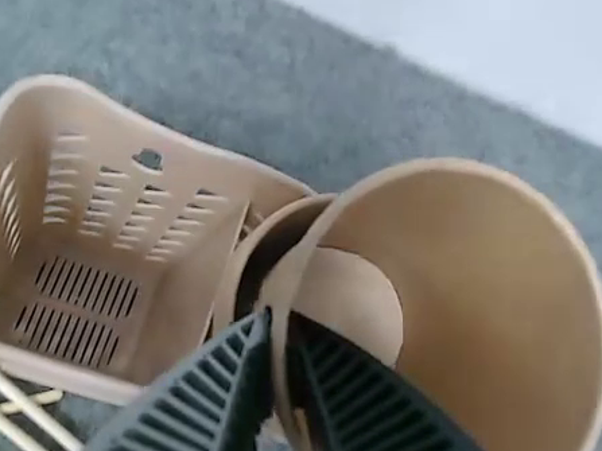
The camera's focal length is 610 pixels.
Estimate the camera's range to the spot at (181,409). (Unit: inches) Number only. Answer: 4.0
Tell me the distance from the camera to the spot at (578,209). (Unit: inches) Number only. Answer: 19.6
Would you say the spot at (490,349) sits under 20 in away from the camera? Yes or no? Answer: yes
